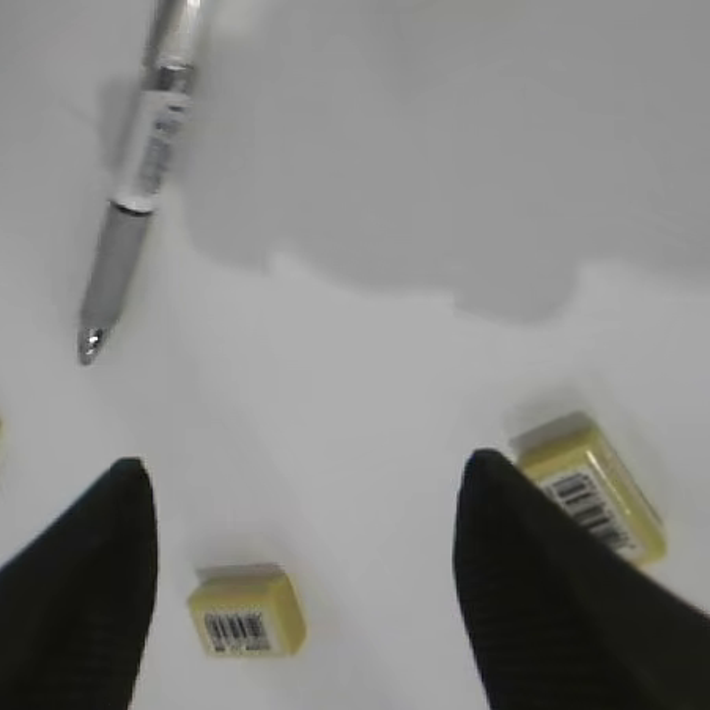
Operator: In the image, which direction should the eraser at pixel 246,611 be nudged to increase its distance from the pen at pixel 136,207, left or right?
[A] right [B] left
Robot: A
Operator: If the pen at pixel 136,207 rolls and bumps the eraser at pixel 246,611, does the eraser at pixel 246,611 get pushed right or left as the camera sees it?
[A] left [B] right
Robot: B
